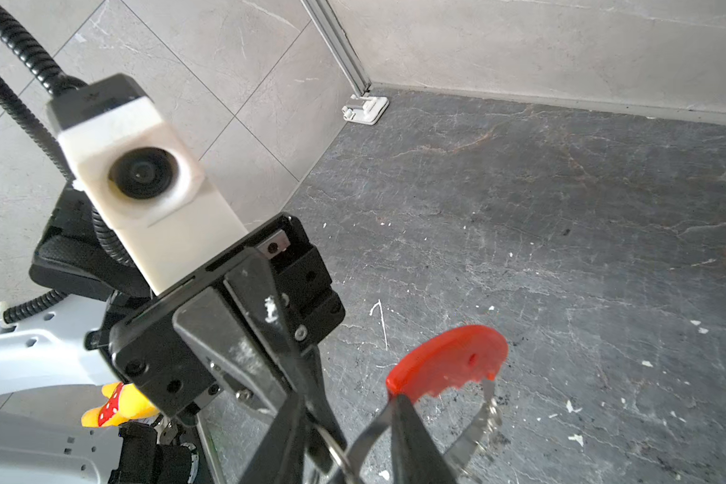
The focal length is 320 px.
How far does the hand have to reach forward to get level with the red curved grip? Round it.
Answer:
1in
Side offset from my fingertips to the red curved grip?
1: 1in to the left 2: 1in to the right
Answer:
2: 1in to the right
